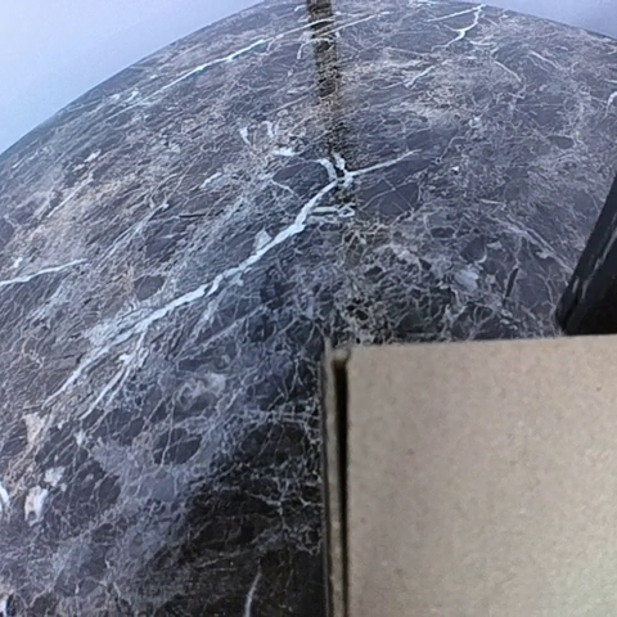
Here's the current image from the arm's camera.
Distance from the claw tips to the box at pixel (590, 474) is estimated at 2.6 in.
